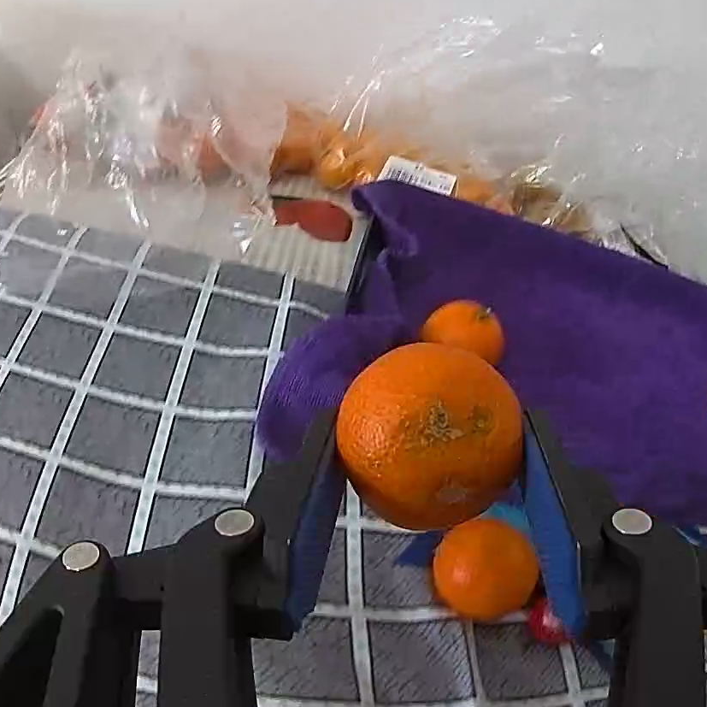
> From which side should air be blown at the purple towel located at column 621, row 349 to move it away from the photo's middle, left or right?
Left.
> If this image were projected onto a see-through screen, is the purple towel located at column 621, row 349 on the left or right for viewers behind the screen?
Left.
